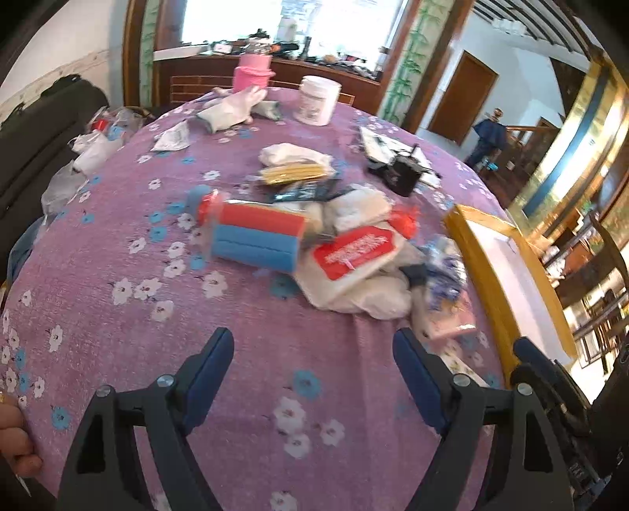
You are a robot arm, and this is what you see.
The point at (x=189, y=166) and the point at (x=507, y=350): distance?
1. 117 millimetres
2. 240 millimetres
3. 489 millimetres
3
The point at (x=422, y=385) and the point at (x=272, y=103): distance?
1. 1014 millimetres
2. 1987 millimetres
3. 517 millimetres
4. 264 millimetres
3
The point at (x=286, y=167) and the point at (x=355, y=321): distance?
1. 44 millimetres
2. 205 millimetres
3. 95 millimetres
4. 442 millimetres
2
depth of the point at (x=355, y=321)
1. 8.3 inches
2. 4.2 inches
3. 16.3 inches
1
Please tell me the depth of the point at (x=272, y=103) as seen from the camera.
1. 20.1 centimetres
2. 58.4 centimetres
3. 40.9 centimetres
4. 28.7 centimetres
3
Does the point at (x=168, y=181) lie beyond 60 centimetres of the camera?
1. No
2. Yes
1
